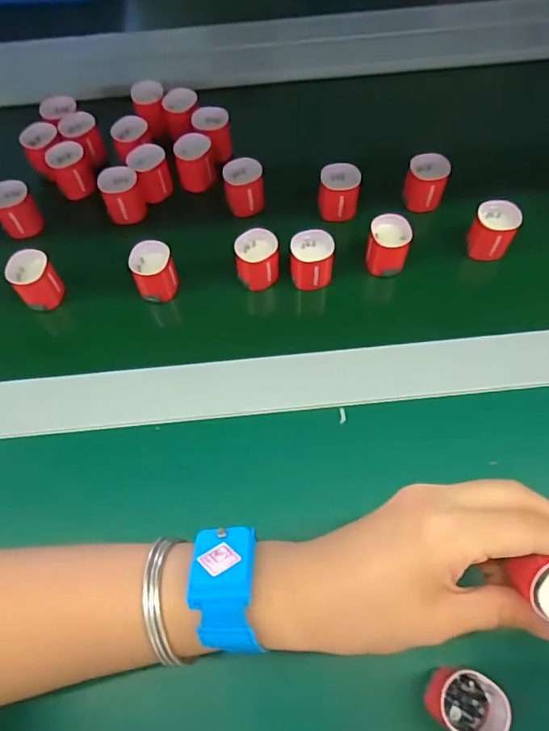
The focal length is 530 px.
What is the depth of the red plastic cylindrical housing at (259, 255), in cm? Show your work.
Endpoints: (256, 228), (256, 292)
Physical size ≈ 4.7 cm
Size in the image = 292 - 228 = 64 px
Distance = focal length * physical size / size in the image = 530 * 4.7 / 64 = 38.9 cm
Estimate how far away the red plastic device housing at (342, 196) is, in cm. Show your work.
Endpoints: (339, 162), (339, 222)
Physical size ≈ 4.7 cm
Size in the image = 222 - 162 = 60 px
Distance = focal length * physical size / size in the image = 530 * 4.7 / 60 = 41.5 cm
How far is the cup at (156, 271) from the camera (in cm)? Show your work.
Endpoints: (154, 239), (154, 302)
Physical size ≈ 4.6 cm
Size in the image = 302 - 239 = 63 px
Distance = focal length * physical size / size in the image = 530 * 4.6 / 63 = 38.7 cm
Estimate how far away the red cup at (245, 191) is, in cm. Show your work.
Endpoints: (243, 157), (243, 218)
Physical size ≈ 4.9 cm
Size in the image = 218 - 157 = 61 px
Distance = focal length * physical size / size in the image = 530 * 4.9 / 61 = 42.6 cm
